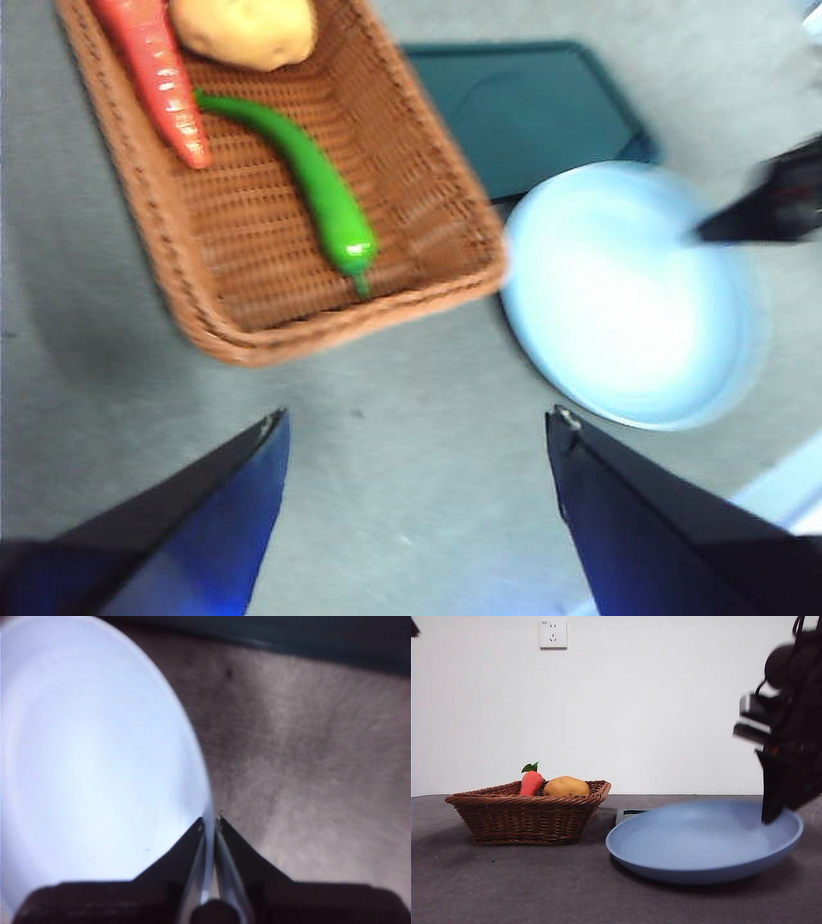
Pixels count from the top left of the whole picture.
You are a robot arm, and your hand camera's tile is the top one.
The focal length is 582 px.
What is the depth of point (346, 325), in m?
0.29
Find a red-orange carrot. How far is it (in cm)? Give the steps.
Location: (155, 70)
Edge pixels: (137, 89), (184, 64)
Size in pixels = sqrt((184 - 137)^2 + (89 - 64)^2) = 53 px
Real size: about 3.1 cm
Depth = focal length * real size / size in pixels = 582 * 3.1 / 53 = 34.0 cm
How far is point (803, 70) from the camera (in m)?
0.78
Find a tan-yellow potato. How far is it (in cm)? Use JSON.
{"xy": [245, 26], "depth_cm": 36.5}
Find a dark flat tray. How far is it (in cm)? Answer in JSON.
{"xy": [527, 108], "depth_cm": 51.8}
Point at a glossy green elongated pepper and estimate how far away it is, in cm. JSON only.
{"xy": [310, 186], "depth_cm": 35.3}
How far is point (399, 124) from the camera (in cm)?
39.5
